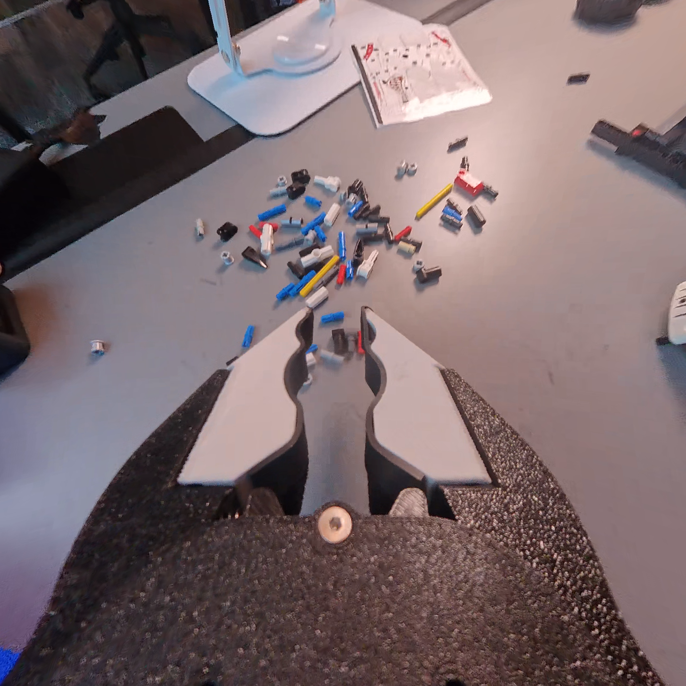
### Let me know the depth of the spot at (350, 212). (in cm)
22.2 cm

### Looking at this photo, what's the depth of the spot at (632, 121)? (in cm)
23.2 cm

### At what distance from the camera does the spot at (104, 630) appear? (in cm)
4.1 cm

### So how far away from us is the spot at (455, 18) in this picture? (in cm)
31.2 cm

